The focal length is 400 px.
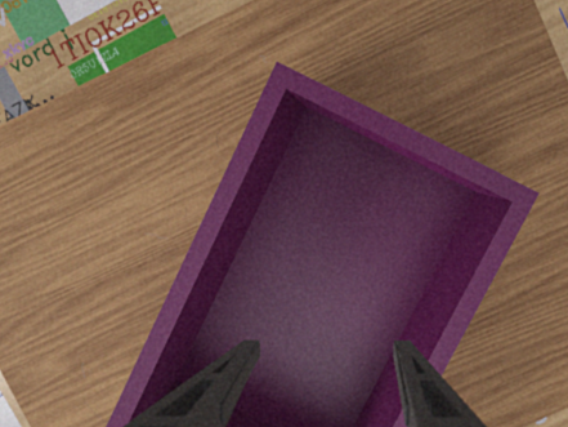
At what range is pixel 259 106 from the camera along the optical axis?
0.151 m

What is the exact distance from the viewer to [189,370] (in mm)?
227

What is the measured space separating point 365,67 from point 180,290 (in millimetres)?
131

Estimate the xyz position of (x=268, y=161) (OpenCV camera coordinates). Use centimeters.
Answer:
(-0.5, -2.3, 17.9)

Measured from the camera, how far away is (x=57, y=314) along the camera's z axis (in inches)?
9.52

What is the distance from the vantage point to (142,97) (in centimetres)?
21.7

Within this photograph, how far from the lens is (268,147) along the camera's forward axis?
16.7 centimetres

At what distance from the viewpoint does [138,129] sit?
219 millimetres

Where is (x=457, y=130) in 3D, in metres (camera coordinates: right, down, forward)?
(0.088, -0.042, 0.185)

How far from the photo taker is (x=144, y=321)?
9.15 inches

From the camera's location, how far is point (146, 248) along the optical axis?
0.744ft

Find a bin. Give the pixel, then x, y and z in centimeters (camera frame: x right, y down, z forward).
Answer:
(325,290), at (2.3, 3.9, 20.7)
